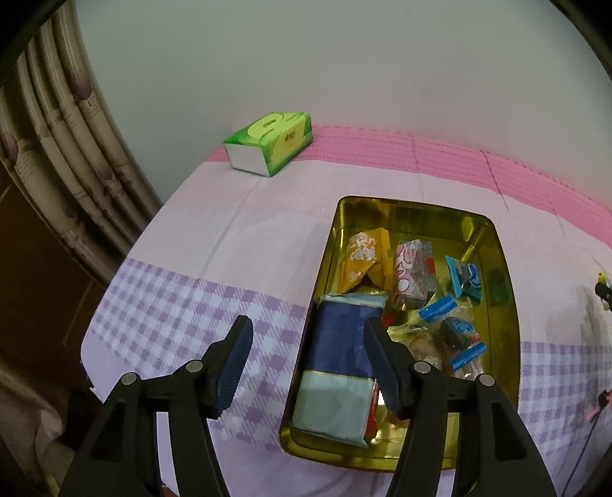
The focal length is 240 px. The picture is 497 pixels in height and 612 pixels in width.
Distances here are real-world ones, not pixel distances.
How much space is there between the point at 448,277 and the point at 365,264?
0.100 metres

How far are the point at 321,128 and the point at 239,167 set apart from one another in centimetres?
19.9

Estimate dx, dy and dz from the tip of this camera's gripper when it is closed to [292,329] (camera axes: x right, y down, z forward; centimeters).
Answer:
(-1.3, 3.0, 8.0)

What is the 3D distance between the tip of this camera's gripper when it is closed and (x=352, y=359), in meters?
0.061

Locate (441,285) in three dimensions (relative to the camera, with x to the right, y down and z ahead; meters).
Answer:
(0.139, 0.027, 0.214)

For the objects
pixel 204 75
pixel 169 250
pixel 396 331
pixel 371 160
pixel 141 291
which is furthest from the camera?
pixel 204 75

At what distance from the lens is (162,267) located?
0.279 meters

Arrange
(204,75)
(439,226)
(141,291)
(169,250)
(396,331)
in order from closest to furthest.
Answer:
1. (396,331)
2. (439,226)
3. (141,291)
4. (169,250)
5. (204,75)

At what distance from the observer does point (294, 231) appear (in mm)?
280

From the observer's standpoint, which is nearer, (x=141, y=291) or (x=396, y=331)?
(x=396, y=331)

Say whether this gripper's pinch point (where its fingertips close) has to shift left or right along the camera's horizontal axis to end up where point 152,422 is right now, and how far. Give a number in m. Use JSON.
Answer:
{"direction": "left", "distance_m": 0.053}

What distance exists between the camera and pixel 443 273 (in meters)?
0.221

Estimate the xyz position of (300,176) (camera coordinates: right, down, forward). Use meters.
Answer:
(-0.010, -0.127, 0.347)

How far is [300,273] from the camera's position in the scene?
24.4 centimetres

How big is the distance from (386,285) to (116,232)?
0.949m

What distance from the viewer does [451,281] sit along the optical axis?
193mm

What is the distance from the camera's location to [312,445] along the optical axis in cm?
14.6

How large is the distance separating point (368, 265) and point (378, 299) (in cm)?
3.3

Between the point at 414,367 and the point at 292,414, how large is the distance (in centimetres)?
11.2

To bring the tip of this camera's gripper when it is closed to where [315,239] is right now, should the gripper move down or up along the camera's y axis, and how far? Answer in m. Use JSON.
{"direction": "up", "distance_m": 0.058}

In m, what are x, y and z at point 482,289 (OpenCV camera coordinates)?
(0.190, 0.033, 0.201)

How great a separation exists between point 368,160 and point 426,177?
0.328 ft

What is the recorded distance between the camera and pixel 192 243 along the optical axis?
0.295 m

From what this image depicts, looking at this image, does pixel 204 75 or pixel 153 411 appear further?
pixel 204 75

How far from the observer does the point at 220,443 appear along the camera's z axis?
0.489 feet

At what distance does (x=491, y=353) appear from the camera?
0.161 meters

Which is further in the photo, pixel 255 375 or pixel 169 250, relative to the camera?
pixel 169 250
